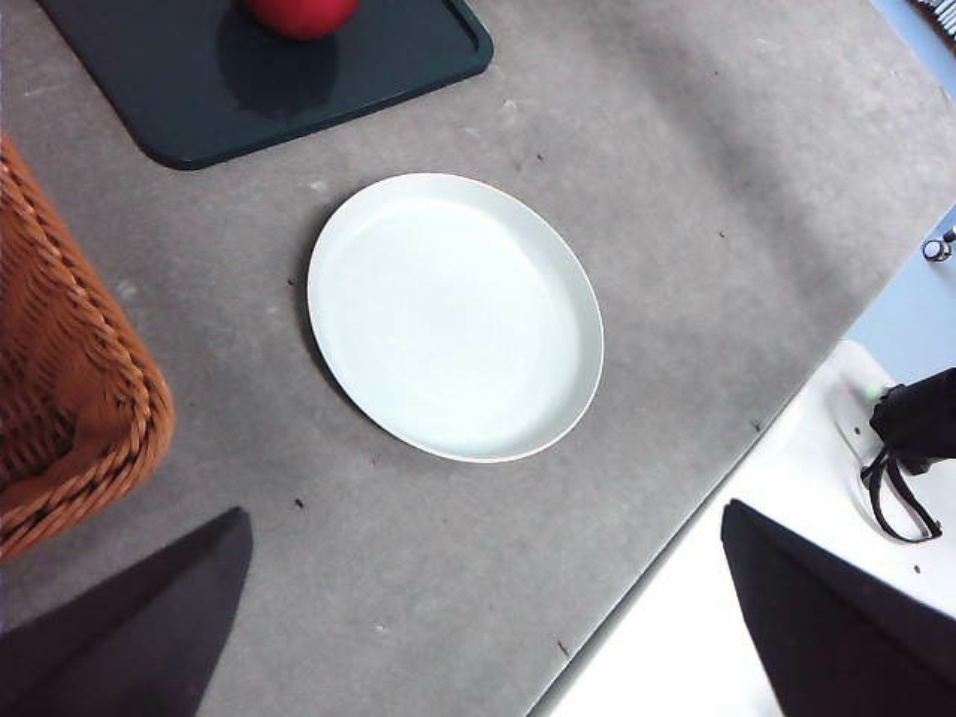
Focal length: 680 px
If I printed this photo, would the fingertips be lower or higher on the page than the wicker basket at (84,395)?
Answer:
Lower
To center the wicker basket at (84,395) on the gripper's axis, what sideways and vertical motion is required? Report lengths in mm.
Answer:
Left by 171 millimetres, down by 43 millimetres
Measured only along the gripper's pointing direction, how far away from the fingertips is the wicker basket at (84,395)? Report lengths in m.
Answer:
0.158 metres
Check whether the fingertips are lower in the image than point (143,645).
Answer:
No
